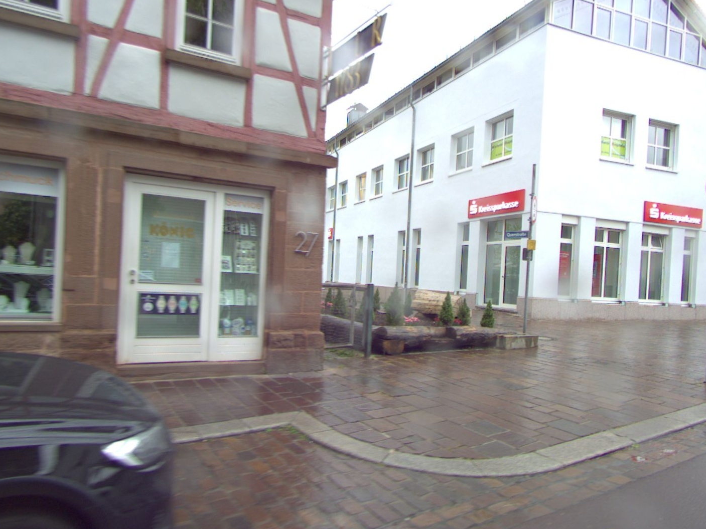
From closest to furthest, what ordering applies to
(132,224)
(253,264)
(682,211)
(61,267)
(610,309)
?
(61,267), (132,224), (253,264), (610,309), (682,211)

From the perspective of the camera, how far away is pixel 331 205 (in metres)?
31.8

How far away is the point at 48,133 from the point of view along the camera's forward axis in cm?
512

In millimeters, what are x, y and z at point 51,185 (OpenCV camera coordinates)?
(-3315, -835, 5283)

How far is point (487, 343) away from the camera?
9689mm

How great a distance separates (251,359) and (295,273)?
48.7 inches

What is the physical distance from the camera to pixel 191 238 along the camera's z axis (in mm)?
6332

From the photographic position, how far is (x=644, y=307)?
17.8m

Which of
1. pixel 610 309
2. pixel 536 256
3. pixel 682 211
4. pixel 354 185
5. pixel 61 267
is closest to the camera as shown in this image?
pixel 61 267

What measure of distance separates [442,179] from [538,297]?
21.9 feet

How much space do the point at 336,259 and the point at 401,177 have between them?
830cm

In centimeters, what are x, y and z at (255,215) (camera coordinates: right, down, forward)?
(-134, -64, 669)

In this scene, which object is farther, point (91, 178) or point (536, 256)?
point (536, 256)

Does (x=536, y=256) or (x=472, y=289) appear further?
(x=472, y=289)

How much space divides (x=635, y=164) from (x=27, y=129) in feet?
59.7

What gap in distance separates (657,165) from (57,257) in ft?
63.6

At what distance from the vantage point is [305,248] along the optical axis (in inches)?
264

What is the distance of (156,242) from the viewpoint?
19.7 feet

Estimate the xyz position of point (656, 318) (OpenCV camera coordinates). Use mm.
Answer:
(10748, 1847, 18144)

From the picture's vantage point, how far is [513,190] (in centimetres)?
1665

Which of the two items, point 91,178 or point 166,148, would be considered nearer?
point 91,178

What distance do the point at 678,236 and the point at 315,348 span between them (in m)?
17.7

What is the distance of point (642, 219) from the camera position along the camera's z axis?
1773 cm
